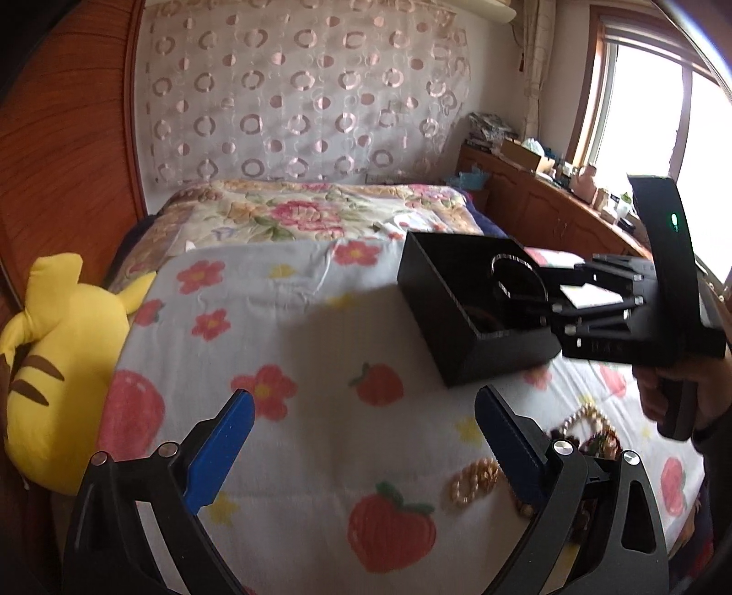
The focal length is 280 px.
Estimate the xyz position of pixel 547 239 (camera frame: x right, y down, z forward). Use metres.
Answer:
(1.046, -0.415, 1.335)

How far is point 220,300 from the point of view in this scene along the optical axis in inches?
9.04

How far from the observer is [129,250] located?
25.99 inches

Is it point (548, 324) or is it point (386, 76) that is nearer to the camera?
point (548, 324)

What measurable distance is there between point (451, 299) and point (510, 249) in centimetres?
14.4

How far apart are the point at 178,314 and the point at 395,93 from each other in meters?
2.030

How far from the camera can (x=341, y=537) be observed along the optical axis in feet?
0.373

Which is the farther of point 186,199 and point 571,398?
point 186,199

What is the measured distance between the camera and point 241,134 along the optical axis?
1.459 m

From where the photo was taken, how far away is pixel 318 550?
106 mm

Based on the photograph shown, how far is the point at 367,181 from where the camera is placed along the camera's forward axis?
1968 millimetres

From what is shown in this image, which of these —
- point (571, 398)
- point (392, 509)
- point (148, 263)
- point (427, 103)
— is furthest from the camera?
point (427, 103)

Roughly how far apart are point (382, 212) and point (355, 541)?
42.87 inches

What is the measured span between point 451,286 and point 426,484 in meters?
0.194

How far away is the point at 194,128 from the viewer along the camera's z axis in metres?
1.309

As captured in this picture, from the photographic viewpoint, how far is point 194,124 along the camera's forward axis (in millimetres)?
1290

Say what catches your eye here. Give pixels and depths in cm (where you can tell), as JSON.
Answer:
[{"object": "wooden cabinet", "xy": [540, 206], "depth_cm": 134.7}, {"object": "cuff", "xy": [501, 263]}, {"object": "yellow plush toy", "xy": [59, 353]}]

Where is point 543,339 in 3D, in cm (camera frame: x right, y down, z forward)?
(13.3, 2.1, 18.1)
